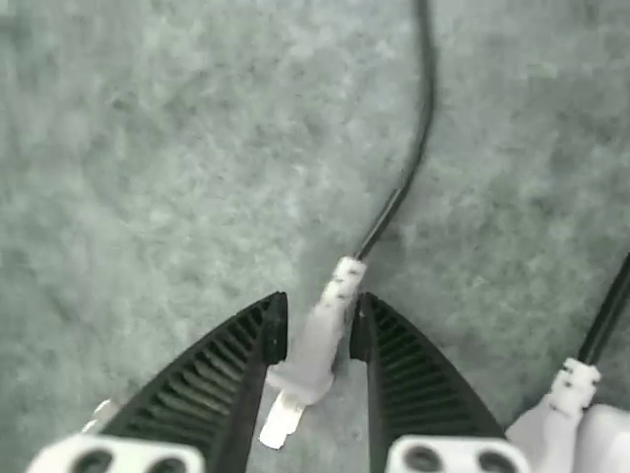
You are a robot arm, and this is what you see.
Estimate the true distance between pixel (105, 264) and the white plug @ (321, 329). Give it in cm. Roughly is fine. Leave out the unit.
7
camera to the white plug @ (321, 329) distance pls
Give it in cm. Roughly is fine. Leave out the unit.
12
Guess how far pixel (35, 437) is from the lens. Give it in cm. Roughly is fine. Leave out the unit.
15
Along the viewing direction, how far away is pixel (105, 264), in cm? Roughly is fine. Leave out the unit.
14
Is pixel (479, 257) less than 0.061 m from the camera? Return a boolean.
False
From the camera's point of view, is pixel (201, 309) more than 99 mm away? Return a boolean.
True
